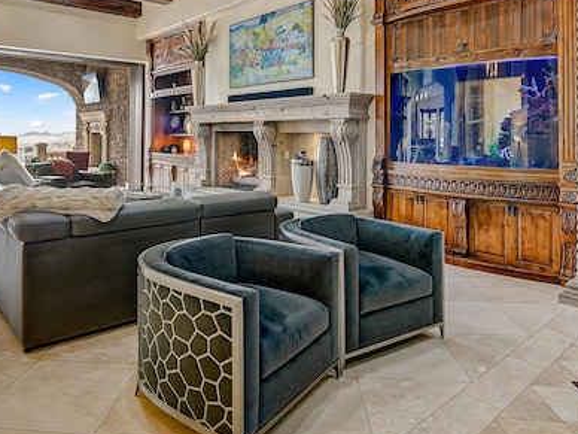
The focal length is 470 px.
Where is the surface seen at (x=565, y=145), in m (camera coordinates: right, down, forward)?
(2.14, -0.57, 3.87)

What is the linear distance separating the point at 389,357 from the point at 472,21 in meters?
3.25

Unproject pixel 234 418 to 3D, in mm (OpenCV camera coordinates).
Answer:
(-197, 697, 1691)

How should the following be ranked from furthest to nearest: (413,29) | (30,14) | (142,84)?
(142,84)
(30,14)
(413,29)

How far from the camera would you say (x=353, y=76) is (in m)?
5.23

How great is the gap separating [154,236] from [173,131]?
6.27m

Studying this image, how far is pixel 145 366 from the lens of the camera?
2.03 meters

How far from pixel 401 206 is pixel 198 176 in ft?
11.8

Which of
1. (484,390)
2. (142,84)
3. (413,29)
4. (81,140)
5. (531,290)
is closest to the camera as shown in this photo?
(484,390)

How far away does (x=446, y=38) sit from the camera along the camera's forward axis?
4.52m

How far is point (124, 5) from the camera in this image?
8097 mm

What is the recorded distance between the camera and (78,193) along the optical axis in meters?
2.60

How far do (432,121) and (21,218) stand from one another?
152 inches

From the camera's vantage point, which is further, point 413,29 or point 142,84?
point 142,84

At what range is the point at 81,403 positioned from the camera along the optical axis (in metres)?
2.02

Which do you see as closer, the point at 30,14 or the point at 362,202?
the point at 362,202

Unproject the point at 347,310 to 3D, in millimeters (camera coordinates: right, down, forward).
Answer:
(280, 456, 2410)

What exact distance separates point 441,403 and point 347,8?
13.9 ft

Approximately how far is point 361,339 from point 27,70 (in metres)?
11.5

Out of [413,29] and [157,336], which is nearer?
[157,336]

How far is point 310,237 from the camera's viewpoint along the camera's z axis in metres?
2.51

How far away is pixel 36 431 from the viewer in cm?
181

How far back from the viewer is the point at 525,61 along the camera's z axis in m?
4.15
